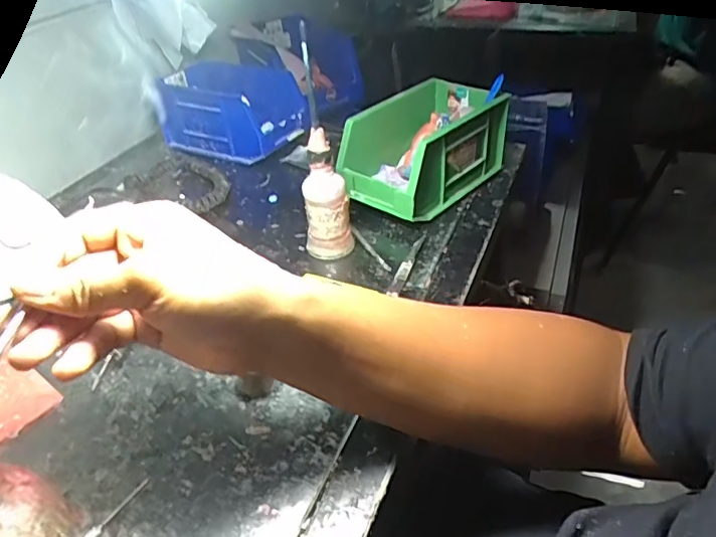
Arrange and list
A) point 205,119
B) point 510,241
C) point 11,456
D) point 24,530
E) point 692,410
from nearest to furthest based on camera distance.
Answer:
point 24,530 → point 692,410 → point 11,456 → point 205,119 → point 510,241

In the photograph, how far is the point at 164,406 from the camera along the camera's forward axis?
38.5 centimetres

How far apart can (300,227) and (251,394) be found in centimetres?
20.5

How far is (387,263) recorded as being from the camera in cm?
49.6

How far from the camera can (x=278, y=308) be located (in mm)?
284

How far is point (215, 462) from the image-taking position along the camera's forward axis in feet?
1.14

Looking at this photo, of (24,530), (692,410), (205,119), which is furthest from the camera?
(205,119)

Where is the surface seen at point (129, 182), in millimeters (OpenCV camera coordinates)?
(-252, -95, 616)

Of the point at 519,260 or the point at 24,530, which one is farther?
the point at 519,260

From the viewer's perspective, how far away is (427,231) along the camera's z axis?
535 millimetres

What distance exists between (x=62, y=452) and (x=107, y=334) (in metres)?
0.12

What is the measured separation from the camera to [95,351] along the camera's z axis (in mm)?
281

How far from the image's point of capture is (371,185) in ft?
1.78

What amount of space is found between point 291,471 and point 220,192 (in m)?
0.34

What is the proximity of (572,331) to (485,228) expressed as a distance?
19.2cm

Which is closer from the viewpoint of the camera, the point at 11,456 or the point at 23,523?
the point at 23,523

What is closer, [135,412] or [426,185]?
[135,412]

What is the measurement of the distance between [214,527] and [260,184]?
0.40 metres

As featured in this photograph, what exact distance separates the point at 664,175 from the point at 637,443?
1479 mm

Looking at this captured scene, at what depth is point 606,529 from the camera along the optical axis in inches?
12.45

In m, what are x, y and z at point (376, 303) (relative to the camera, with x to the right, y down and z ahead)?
(0.011, 0.020, 0.318)

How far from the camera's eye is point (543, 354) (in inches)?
13.53

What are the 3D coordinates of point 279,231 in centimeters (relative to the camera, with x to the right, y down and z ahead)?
(-7.8, -3.6, 55.2)
